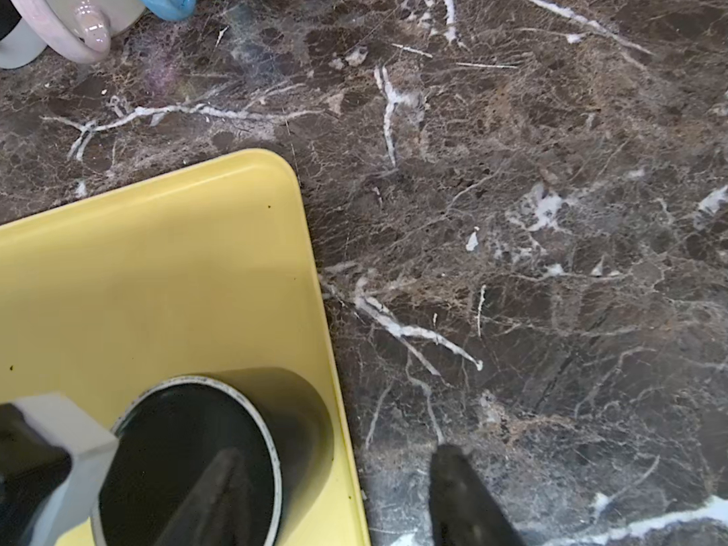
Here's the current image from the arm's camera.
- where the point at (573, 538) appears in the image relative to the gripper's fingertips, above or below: below
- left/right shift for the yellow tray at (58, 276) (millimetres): left 194
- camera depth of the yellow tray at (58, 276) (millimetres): 317
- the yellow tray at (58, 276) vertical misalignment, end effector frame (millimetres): down 92
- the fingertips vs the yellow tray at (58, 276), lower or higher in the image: lower
